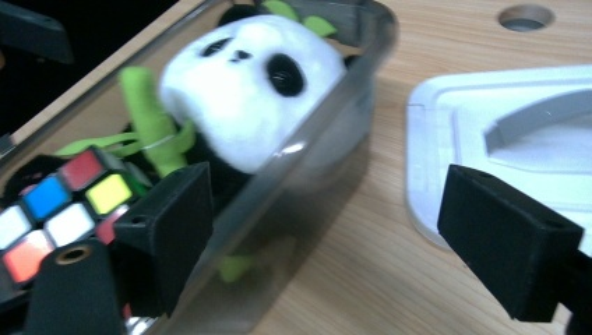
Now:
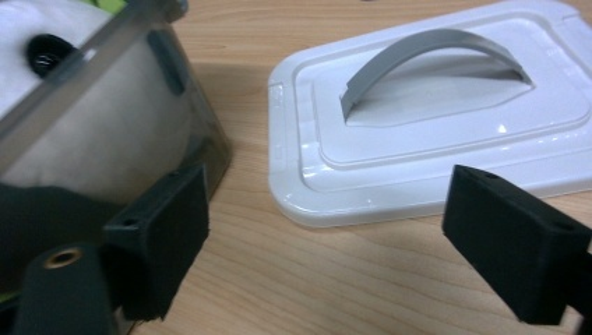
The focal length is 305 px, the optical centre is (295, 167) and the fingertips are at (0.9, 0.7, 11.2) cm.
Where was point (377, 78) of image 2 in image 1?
[538, 126]
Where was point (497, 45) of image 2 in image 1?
out of view
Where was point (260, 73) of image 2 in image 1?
[397, 89]
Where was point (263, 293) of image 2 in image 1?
[394, 295]
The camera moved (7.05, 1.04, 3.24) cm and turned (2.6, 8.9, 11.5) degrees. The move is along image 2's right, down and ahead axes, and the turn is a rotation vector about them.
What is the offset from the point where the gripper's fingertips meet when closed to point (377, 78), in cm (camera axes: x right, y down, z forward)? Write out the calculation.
In image 1: (538, 126)
Lens distortion: small
Corrected for the turn = (538, 126) rotated by (-2.6, -8.9, -11.5) degrees = (457, 105)
Disparity in x = 457 − 377 = 80 px
Pixels from centre = 457 − 295 = 162 px
Depth = (focal length × move right − pixels from centre × move ahead) ÷ disparity = (305 × 7.05 − 162 × 3.24) ÷ 80 = (2150.25 − 524.88) ÷ 80 = 1625.37 ÷ 80 = 20.3 cm
Right of the camera = (x − centre x) × depth ÷ focal length = (377 − 295) × 20.3 ÷ 305 = 5.5 cm
Down from the camera = (y − centre y) × depth ÷ focal length = (78 − 167) × 20.3 ÷ 305 = -5.9 cm
Offset = (right, down, depth) − fingertips = (5.5, -5.9, 20.3) − (0.9, 0.7, 11.2) = (4.6, -6.6, 9.1) cm
Between the fingers? no
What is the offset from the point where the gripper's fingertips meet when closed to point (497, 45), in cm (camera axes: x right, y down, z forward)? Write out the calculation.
In image 1: out of view, so can't triangulate
Depth ≈ 20.0 cm
Right of the camera ≈ 13.4 cm
Down from the camera ≈ -8.1 cm
Offset = (right, down, depth) − fingertips = (13.4, -8.1, 20.0) − (0.9, 0.7, 11.2) = (12.5, -8.8, 8.8) cm
Between the fingers? no
